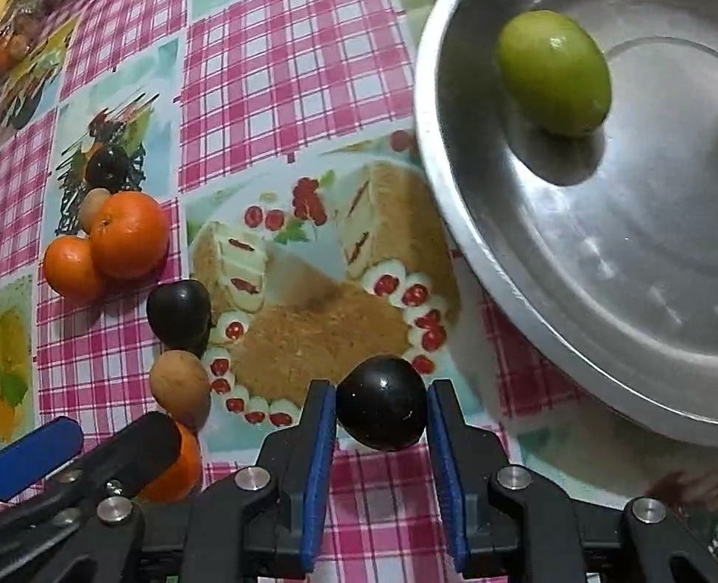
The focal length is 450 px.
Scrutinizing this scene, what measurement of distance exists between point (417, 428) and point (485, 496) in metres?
0.045

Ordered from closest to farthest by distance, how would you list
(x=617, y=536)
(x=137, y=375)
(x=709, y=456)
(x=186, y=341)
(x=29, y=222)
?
(x=617, y=536) → (x=709, y=456) → (x=186, y=341) → (x=137, y=375) → (x=29, y=222)

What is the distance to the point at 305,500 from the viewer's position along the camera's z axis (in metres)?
0.076

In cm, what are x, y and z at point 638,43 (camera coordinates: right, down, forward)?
(12.5, -11.1, 15.2)

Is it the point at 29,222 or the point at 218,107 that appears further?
the point at 29,222

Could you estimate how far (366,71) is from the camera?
0.617ft

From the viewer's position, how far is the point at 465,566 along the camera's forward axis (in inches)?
2.54

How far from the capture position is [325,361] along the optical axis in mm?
168

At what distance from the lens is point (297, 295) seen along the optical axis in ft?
0.579

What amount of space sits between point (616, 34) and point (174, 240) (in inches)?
8.96

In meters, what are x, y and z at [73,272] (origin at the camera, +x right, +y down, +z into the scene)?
(-0.134, -0.008, 0.182)

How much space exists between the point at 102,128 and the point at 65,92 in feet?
0.262

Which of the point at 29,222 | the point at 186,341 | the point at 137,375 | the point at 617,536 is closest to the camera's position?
the point at 617,536

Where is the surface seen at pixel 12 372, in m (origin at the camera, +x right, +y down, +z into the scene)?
(-0.224, 0.054, 0.226)

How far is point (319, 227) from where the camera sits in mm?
179

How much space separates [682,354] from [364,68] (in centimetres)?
17.8

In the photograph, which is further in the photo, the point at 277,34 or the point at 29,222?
the point at 29,222

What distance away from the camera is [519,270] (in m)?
0.133

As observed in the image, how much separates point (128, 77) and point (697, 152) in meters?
0.315

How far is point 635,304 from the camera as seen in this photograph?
138 millimetres

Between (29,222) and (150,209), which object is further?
(29,222)

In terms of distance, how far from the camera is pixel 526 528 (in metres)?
0.063

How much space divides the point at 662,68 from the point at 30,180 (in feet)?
1.270
